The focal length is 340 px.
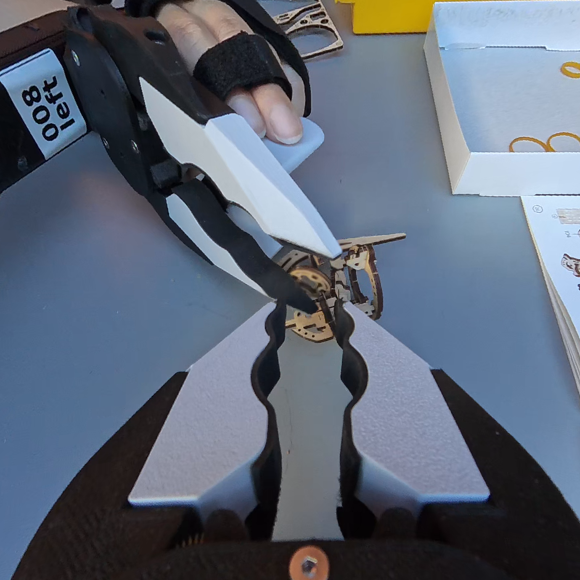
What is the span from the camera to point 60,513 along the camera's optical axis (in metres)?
0.06

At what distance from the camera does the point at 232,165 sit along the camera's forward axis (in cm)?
13.1

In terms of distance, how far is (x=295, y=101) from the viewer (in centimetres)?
19.5

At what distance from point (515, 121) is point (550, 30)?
112 mm

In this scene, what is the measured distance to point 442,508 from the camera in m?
0.06

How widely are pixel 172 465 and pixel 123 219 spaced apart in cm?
22.5

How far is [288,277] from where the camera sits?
0.529 ft

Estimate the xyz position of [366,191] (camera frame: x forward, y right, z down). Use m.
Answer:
(0.252, 0.057, -0.067)

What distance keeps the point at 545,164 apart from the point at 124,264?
0.28m

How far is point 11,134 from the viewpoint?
0.17 m

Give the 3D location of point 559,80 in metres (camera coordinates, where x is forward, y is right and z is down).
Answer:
(0.300, 0.233, -0.175)

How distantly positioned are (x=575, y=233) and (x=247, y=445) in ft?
0.83

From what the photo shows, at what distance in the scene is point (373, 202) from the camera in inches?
9.69

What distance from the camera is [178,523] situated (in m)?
0.06

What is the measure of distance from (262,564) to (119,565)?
0.078 feet

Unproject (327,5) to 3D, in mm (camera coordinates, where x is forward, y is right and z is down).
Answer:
(398, 43, -291)

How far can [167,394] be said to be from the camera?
86 millimetres

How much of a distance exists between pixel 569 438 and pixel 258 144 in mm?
199
